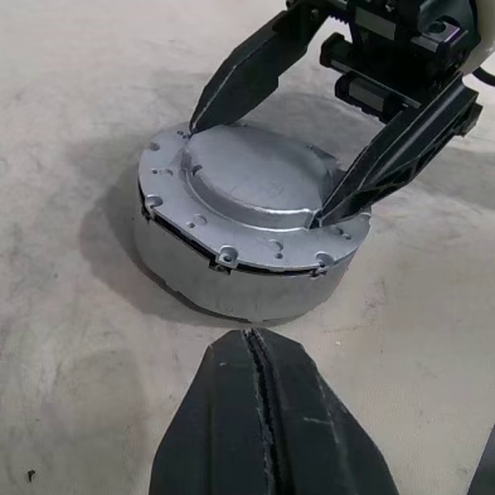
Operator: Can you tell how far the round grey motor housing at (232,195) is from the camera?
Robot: Approx. 7.0 in
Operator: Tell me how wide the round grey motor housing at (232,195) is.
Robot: Approx. 3.1 in
